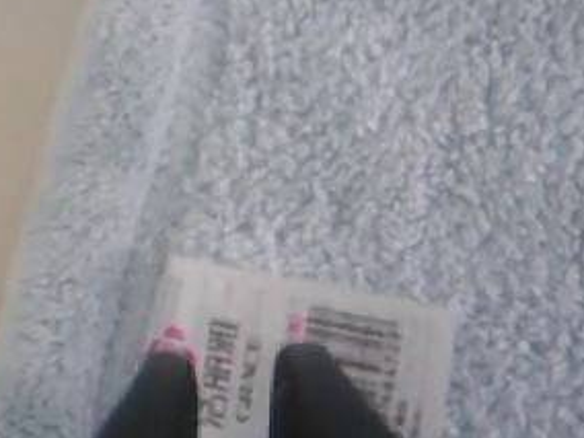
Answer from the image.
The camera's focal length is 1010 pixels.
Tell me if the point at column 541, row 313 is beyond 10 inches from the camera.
no
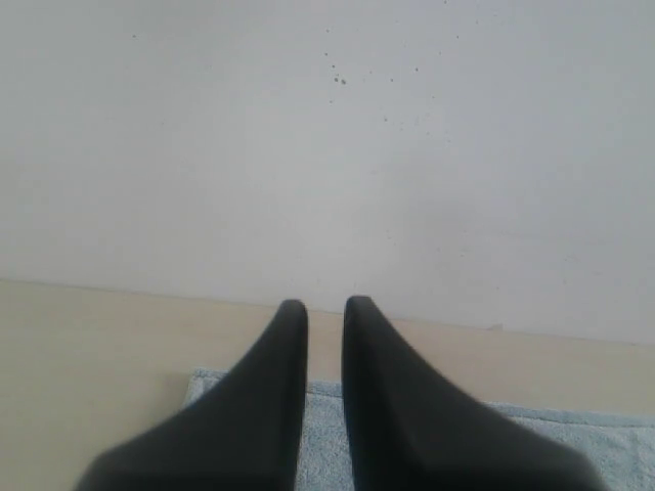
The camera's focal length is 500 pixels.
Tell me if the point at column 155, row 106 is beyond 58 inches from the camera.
no
